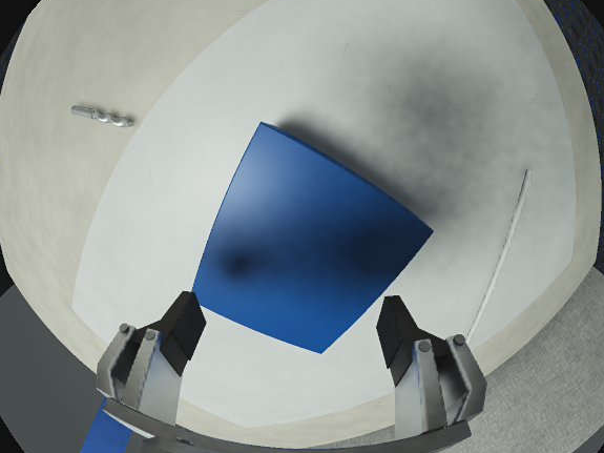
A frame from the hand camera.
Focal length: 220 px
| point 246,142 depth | 12.5cm. |
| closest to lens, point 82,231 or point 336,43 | Point 336,43. |
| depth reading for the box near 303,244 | 11.0cm. |
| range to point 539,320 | 20.0cm. |
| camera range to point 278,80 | 11.0cm. |
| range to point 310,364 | 20.8cm. |
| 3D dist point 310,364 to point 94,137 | 30.4cm. |
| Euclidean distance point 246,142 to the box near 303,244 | 7.0cm. |
